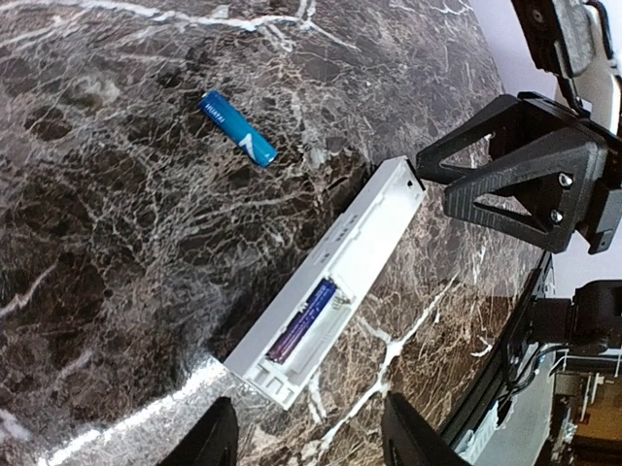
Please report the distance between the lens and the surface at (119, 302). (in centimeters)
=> 11.4cm
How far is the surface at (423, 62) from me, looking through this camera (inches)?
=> 10.2in
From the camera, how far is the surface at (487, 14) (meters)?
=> 0.408m
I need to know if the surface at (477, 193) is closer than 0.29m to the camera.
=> yes
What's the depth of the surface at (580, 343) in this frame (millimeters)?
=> 290mm
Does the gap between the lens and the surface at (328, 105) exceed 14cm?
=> yes
